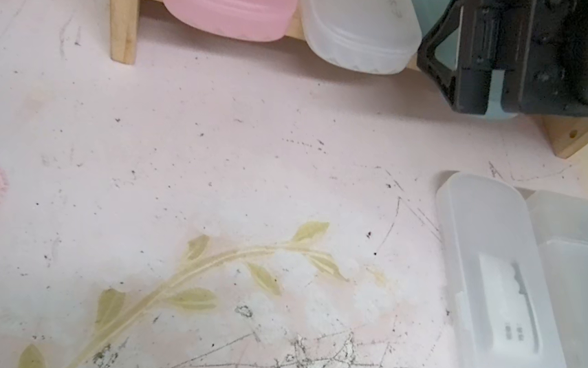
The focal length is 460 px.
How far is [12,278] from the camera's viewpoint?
0.230 meters

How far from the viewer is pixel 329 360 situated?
260 millimetres

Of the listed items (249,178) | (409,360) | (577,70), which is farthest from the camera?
(249,178)

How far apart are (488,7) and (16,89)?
0.867ft

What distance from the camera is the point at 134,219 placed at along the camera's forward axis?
0.880 ft

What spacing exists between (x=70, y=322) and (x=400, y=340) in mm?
190

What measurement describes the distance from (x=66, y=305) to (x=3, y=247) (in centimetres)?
4.2

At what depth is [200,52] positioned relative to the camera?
0.352 m

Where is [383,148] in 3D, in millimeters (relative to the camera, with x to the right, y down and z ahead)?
(70, -23, 368)

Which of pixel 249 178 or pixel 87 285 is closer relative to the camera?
pixel 87 285

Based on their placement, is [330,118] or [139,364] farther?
[330,118]

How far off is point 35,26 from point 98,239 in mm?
144

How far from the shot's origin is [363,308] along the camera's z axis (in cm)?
28.6

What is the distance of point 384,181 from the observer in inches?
13.75

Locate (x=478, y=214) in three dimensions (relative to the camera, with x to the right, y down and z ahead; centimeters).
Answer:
(13.8, 2.3, 34.2)

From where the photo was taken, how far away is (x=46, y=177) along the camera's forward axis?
0.869ft

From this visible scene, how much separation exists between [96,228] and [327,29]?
166mm

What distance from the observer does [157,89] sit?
32.2 cm

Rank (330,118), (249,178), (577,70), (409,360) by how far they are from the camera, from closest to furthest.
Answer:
(577,70) < (409,360) < (249,178) < (330,118)

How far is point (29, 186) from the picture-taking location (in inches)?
10.21

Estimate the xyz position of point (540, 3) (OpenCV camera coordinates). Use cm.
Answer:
(11.7, -7.8, 23.0)

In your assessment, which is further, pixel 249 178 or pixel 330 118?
pixel 330 118

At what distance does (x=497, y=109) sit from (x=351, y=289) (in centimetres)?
13.1
